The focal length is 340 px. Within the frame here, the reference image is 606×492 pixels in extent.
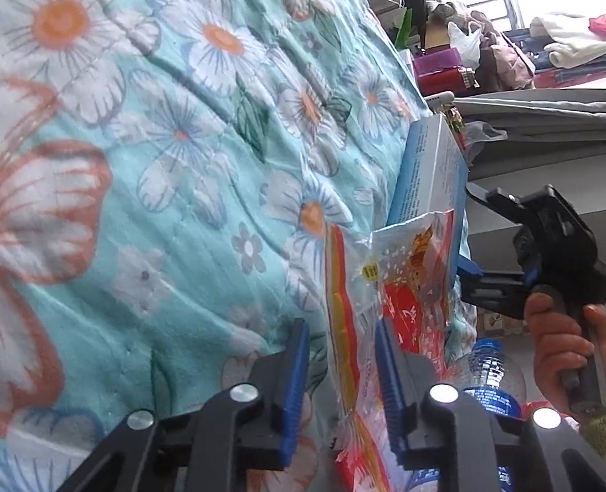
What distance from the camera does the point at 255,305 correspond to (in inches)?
4.35

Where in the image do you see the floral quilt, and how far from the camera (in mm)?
[115, 141], 76 mm

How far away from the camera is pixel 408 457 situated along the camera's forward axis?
0.213 feet

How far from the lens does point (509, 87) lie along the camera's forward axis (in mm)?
1229

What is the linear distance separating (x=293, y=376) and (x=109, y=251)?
0.190 feet

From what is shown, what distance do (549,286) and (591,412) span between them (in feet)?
0.384

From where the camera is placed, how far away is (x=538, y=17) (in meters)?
1.323

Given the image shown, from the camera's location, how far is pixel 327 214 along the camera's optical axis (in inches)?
6.18

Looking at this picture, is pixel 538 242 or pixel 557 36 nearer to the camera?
pixel 538 242

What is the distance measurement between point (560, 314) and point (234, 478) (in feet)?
0.890

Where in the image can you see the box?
(429, 175)

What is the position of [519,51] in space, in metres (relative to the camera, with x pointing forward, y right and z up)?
(1.250, 1.059, 0.994)

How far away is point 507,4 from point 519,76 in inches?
29.87

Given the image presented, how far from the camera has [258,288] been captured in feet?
0.372

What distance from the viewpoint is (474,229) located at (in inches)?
51.68

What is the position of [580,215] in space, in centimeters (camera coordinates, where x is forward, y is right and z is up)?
(103.9, 111.5, 13.1)

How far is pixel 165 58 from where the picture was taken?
92mm

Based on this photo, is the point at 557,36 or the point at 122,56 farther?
the point at 557,36

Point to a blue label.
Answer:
[499,404]

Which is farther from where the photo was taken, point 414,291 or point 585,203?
point 585,203
